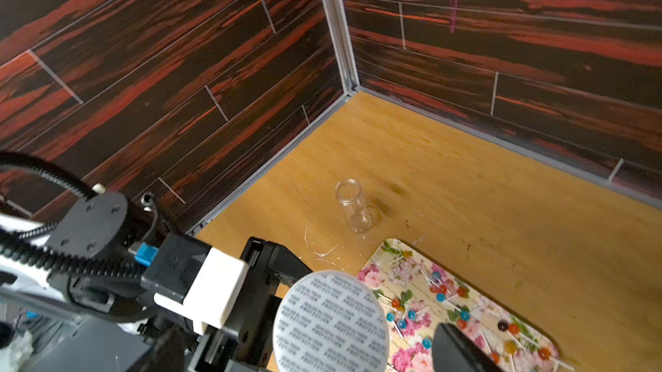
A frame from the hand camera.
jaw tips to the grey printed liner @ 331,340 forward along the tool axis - 17 mm
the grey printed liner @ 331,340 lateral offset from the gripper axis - right: 11 mm
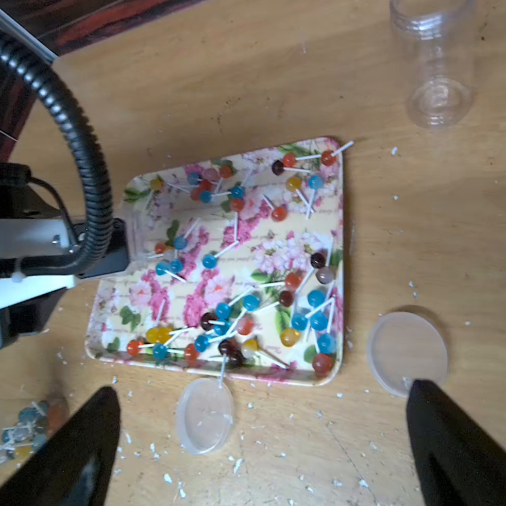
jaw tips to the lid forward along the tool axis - 120 mm
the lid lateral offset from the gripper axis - right: 109 mm
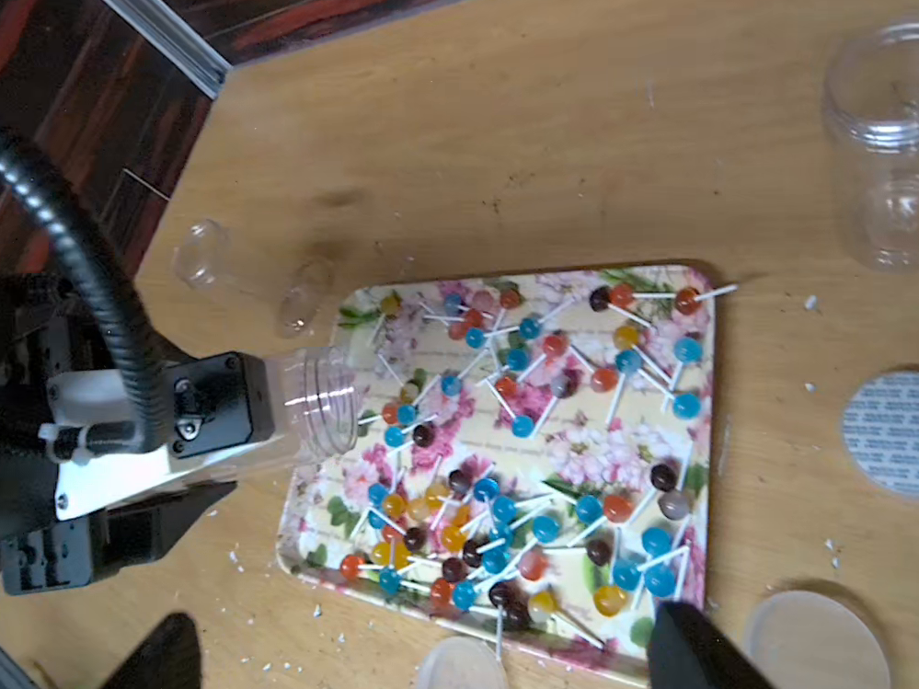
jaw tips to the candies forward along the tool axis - 229 mm
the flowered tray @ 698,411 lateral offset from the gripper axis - right: 154 mm
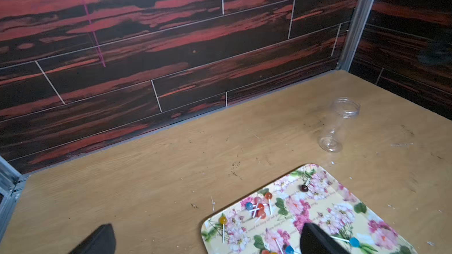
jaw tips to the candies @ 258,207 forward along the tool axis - 213 mm
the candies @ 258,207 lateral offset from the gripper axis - right: 108 mm
